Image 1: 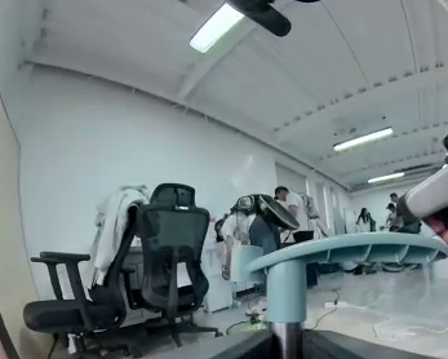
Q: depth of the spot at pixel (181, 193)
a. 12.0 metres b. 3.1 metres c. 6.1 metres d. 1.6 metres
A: d
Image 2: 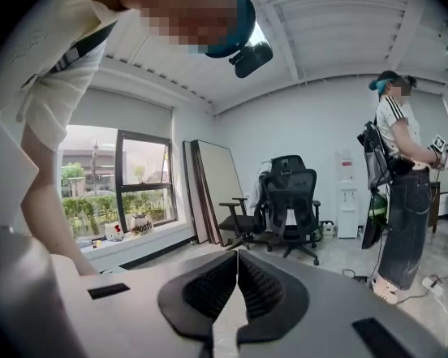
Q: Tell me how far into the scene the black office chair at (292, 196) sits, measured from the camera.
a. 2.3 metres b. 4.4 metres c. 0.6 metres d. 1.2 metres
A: d
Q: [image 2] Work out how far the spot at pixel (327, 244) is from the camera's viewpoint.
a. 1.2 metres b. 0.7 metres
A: a
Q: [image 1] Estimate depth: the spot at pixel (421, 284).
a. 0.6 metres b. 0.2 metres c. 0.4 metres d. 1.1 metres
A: d
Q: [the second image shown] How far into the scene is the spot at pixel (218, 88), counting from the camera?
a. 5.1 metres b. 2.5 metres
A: b
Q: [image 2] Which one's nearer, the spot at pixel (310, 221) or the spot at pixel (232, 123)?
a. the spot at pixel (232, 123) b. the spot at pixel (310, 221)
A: b
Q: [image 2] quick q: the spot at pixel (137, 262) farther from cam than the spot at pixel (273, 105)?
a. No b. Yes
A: a
